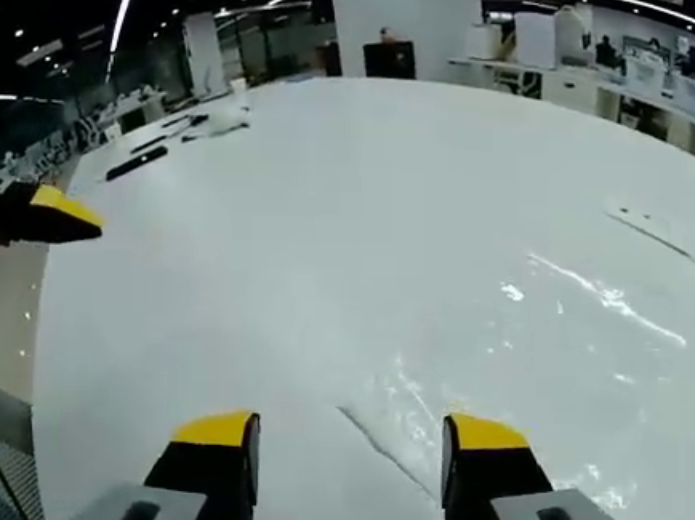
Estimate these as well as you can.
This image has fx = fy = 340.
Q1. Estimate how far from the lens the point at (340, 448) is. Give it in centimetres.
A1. about 15.9 centimetres

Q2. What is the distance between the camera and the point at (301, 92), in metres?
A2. about 1.153 metres

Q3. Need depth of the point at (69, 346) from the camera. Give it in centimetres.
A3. about 22.5 centimetres

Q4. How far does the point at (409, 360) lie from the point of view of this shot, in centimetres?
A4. about 20.2 centimetres

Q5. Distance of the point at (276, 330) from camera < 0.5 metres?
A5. yes

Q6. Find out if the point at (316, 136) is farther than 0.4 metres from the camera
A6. yes

